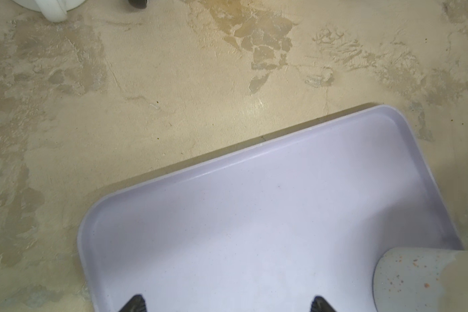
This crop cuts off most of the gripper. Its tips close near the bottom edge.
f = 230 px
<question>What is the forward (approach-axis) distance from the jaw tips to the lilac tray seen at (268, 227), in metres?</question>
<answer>Around 0.122m</answer>
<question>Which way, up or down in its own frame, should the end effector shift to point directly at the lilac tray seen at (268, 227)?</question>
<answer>Down</answer>
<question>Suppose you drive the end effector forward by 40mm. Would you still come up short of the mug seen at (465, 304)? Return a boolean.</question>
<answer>True</answer>
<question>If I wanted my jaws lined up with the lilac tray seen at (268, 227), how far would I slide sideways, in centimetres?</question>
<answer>Right by 4.1cm</answer>
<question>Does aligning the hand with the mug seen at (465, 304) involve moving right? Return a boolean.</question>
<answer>True</answer>
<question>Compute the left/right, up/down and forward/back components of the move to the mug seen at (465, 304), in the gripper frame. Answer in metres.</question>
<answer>Right by 0.185m, down by 0.071m and forward by 0.053m</answer>
